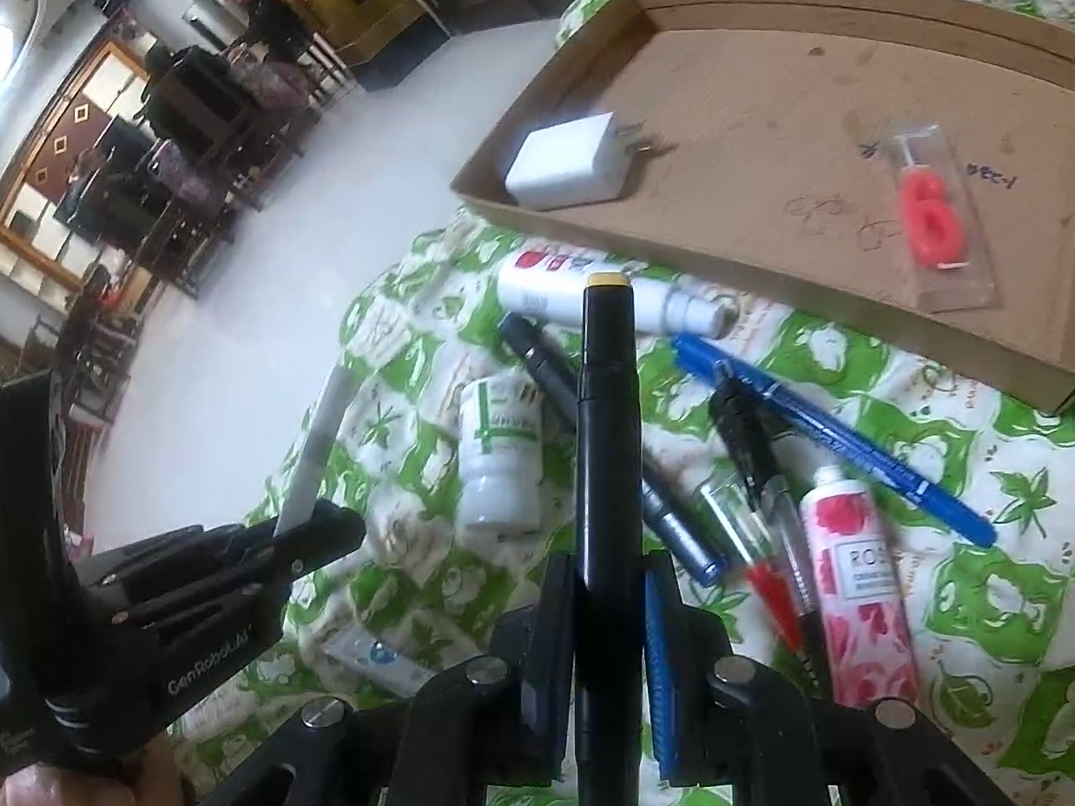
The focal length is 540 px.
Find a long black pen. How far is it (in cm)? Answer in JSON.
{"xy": [608, 639], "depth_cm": 10.3}
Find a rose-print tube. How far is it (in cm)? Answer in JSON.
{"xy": [854, 573], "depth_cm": 13.4}
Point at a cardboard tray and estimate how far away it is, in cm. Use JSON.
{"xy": [762, 91], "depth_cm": 23.1}
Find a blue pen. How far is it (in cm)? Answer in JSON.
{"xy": [695, 353], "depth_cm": 19.9}
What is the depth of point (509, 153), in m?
0.274
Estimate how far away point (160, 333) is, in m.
2.426
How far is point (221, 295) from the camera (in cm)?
204.3
